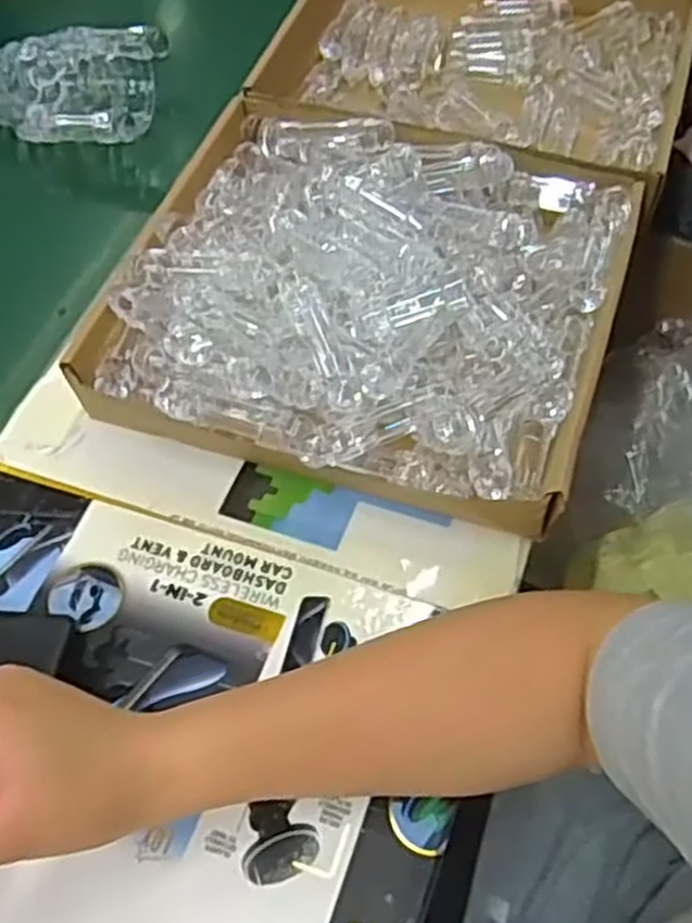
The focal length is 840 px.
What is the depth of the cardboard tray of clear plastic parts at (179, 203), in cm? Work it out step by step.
Opposite edges: (100, 291), (587, 421)
Physical size ≈ 32.8 cm
Size in the image = √((587 − 100)² + (421 − 291)²) = 504 px
Depth = focal length × physical size / size in the image = 840 × 32.8 / 504 = 54.7 cm
